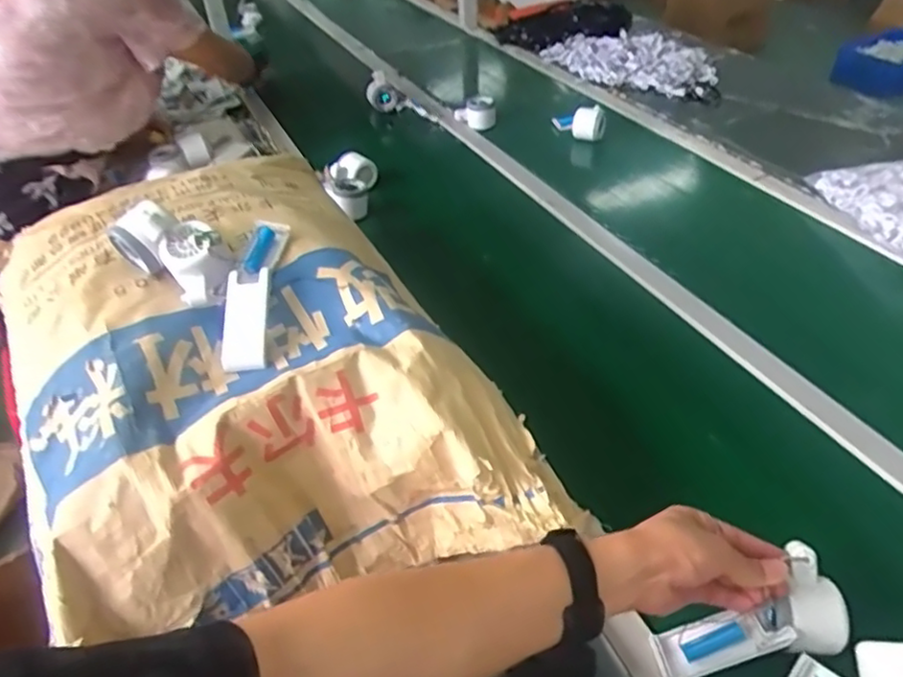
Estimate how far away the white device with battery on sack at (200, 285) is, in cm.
62.7
